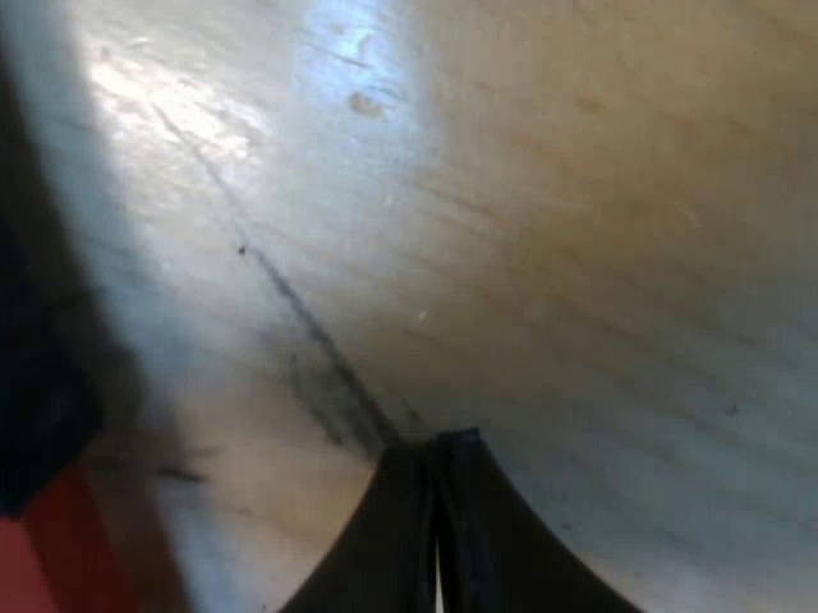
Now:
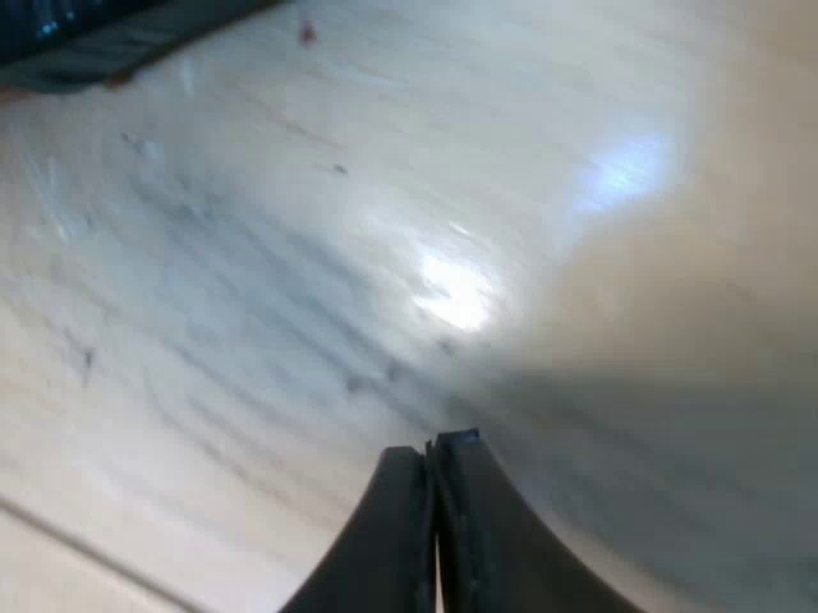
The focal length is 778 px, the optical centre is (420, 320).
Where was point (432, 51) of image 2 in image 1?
out of view
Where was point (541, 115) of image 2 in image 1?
out of view
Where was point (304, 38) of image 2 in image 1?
out of view
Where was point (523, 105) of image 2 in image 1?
out of view
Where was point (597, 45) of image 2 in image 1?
out of view
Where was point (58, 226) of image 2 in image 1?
out of view
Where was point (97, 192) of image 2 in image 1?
out of view
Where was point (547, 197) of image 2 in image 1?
out of view
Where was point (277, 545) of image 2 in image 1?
out of view
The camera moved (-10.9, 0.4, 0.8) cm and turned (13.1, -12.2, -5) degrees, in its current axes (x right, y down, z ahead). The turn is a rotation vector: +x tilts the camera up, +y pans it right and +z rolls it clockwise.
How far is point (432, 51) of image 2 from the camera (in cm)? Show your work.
Same point in image 1: out of view, so can't triangulate
Depth by eye: about 12.7 cm
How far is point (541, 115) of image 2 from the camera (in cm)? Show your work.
Same point in image 1: out of view, so can't triangulate
Depth by eye: about 12.4 cm
